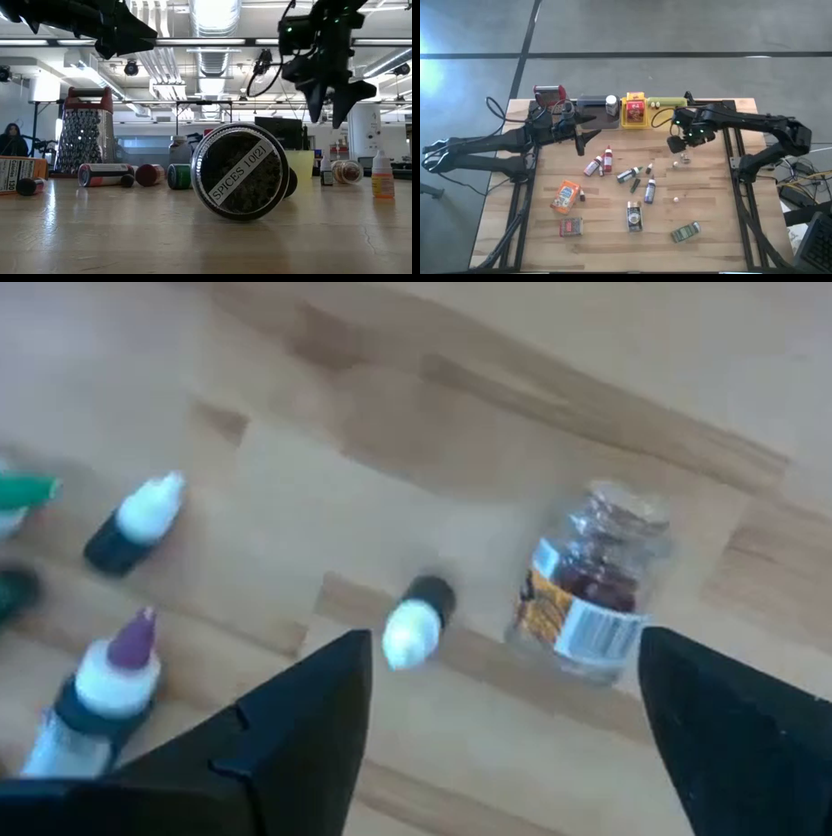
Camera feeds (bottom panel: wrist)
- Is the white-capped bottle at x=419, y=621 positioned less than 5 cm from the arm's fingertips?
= No.
